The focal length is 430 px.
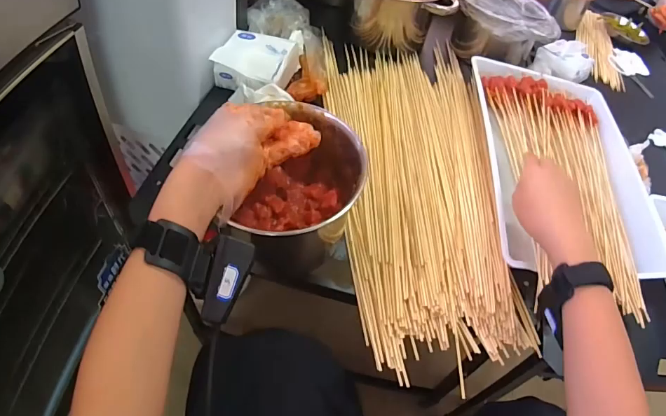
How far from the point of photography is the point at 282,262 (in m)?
0.46

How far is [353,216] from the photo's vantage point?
18.64 inches

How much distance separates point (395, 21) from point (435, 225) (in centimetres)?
37.6

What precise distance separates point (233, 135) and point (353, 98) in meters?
0.30

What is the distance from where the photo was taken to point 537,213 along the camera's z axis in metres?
0.38

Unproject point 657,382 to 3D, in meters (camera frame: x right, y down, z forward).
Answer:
(0.374, 0.220, 0.375)

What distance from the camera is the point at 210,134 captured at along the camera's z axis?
1.068 feet

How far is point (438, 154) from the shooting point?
531mm

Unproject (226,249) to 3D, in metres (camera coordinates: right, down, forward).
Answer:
(-0.083, 0.033, 0.329)

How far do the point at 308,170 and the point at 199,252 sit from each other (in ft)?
0.62

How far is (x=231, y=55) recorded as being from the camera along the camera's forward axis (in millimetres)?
576

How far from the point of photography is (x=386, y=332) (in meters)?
0.40

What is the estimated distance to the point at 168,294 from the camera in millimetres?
295

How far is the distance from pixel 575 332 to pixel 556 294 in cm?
4.2

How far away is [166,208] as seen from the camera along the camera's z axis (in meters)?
0.31

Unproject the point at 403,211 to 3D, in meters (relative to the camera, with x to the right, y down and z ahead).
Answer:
(0.078, 0.004, 0.477)
